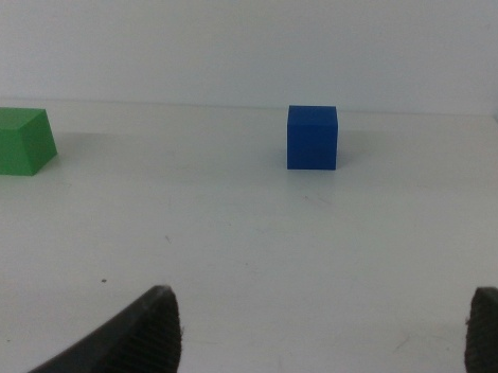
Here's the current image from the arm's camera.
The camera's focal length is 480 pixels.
1. How far forward along the gripper's pointing direction does the green cube at <12, 138> sit relative to the gripper's fingertips? Answer in meters. Reply in plain English.
0.34 m from the fingertips.
2. does the blue cube at <312, 120> fall within 0.21 m of gripper tips
Yes or no?
no
3. Does the green cube at <12, 138> appear on the left or right relative to the tool tip? Reply in plain English.
Left.
